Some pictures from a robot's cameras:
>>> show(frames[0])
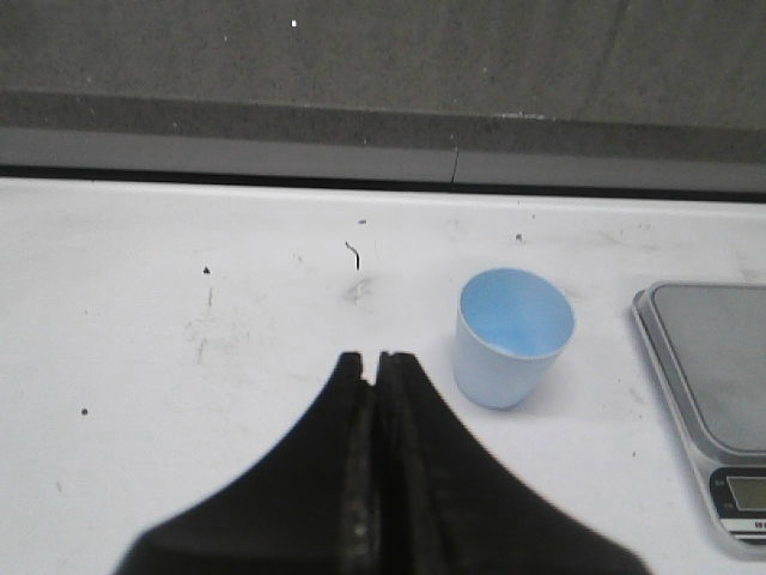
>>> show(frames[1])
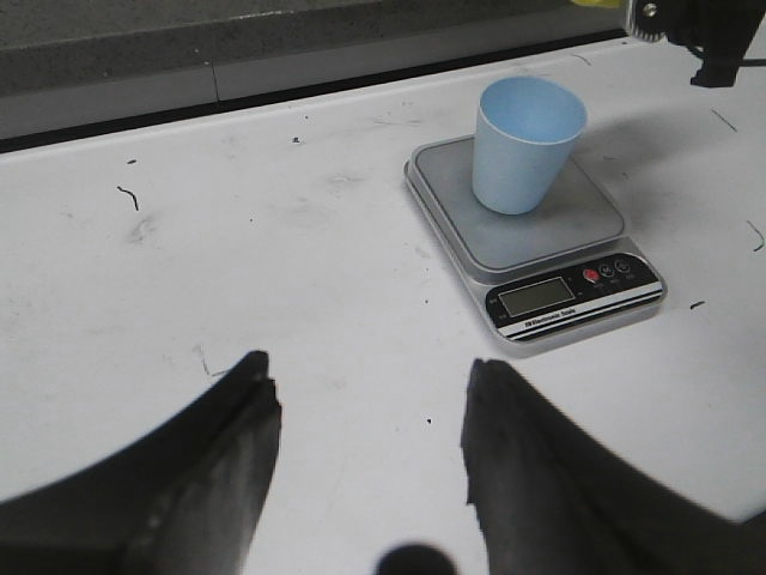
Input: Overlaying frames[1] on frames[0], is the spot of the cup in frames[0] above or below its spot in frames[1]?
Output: Below
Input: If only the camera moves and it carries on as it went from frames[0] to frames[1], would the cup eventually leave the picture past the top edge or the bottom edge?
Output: The top edge
